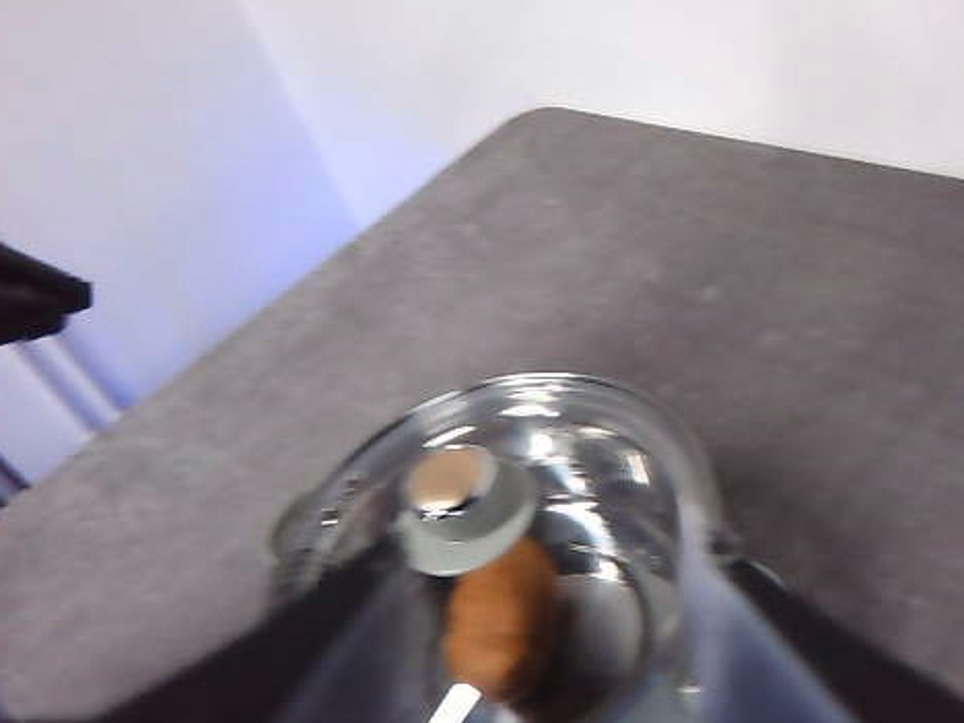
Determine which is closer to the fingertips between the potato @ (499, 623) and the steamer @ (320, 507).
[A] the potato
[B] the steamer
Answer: A
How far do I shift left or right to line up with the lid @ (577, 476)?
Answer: right 1.6cm
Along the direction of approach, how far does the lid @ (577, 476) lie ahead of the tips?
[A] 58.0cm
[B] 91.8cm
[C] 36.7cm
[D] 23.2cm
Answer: C
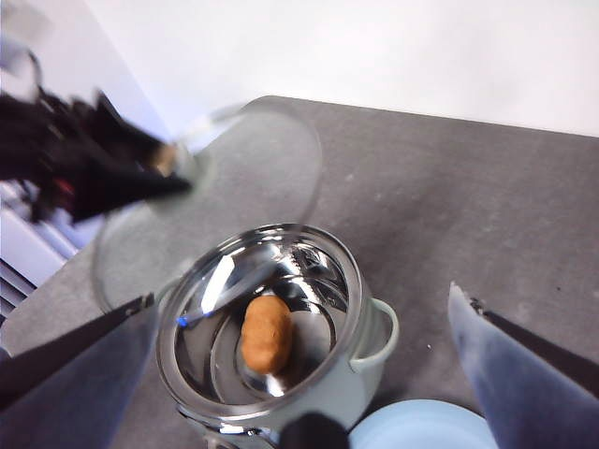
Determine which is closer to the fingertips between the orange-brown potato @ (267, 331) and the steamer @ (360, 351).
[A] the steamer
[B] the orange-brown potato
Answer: A
